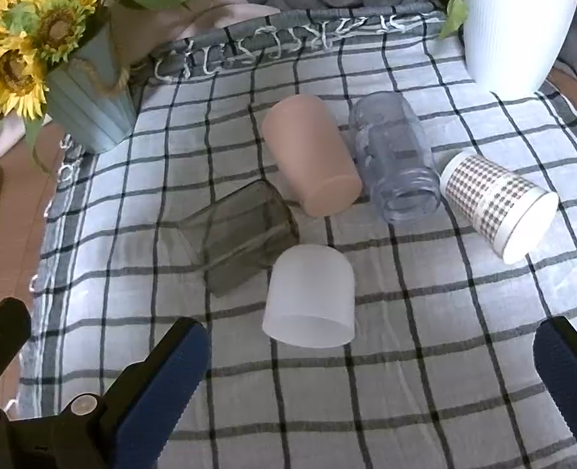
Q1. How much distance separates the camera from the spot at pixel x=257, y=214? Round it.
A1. Depth: 0.35 metres.

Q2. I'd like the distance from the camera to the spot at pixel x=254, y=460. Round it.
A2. 0.27 metres.

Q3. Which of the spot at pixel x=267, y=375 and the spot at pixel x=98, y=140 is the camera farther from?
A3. That would be the spot at pixel x=98, y=140.

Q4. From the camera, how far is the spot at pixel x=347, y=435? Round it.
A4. The camera is 0.27 metres from the spot at pixel x=347, y=435.

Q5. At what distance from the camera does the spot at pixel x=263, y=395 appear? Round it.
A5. The spot at pixel x=263, y=395 sits about 0.30 metres away.

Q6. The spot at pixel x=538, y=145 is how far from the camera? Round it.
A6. Approximately 0.36 metres.

